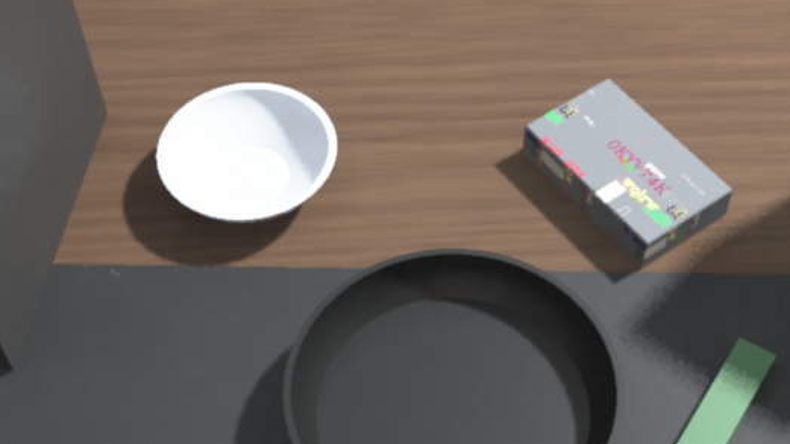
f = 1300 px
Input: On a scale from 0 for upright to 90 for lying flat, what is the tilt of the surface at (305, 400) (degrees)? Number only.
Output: 31
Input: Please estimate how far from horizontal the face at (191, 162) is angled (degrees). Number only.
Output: 39
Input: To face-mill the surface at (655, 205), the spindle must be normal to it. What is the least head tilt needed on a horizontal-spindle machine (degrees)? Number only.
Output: 90
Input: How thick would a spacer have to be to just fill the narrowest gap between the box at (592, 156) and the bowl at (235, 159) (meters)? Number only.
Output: 0.095
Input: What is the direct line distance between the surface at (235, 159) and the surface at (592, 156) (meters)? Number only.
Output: 0.180
